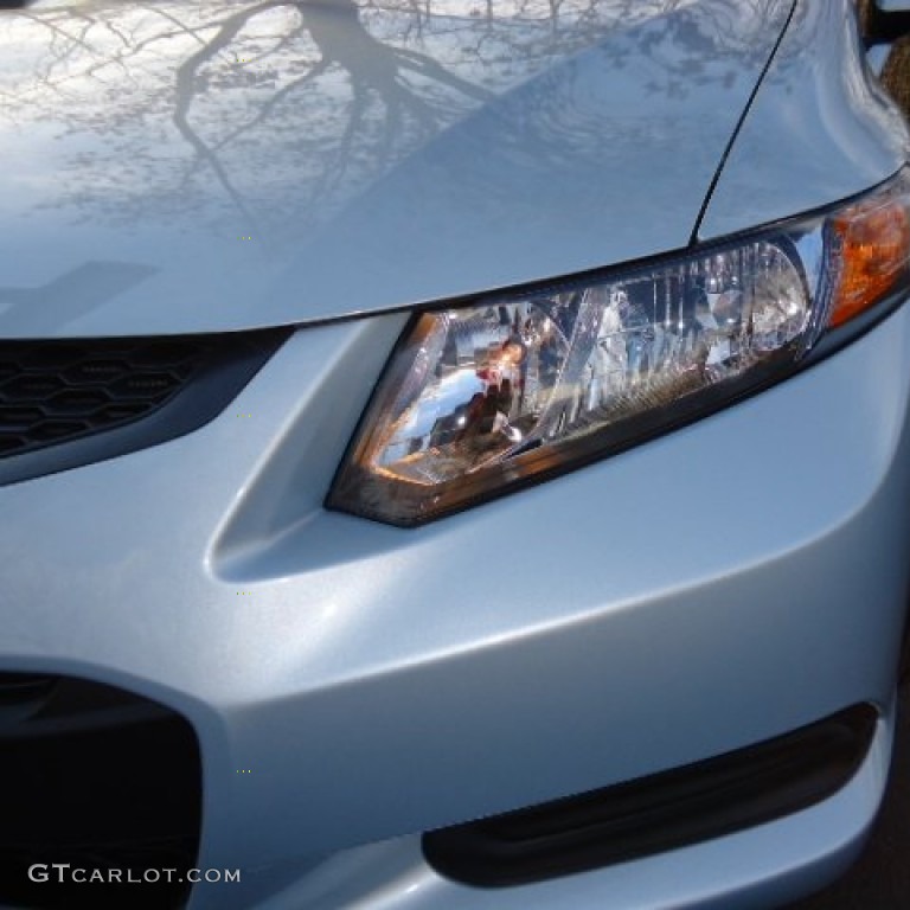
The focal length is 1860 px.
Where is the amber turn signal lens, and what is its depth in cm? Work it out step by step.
Pixel: (873, 250)
Endpoints: (837, 326), (902, 180)
Size in pixels = sqrt((902 - 837)**2 + (326 - 180)**2) = 160 px
Physical size ~ 14.1 cm
Depth = focal length * physical size / size in pixels = 1860 * 14.1 / 160 = 163.9 cm
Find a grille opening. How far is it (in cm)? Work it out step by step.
Pixel: (659, 807)
Endpoints: (437, 869), (870, 742)
Size in pixels = sqrt((870 - 437)**2 + (869 - 742)**2) = 451 px
Physical size ~ 36.3 cm
Depth = focal length * physical size / size in pixels = 1860 * 36.3 / 451 = 149.7 cm
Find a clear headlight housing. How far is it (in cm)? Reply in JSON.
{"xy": [614, 357], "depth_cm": 151.5}
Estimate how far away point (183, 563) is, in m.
1.377
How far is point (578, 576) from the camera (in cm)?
140.4
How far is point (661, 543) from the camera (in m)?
1.421
